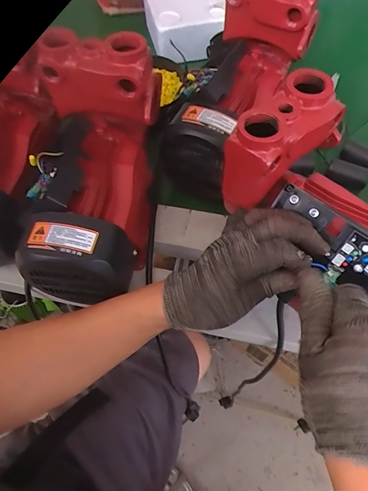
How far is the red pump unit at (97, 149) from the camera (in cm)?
40.4
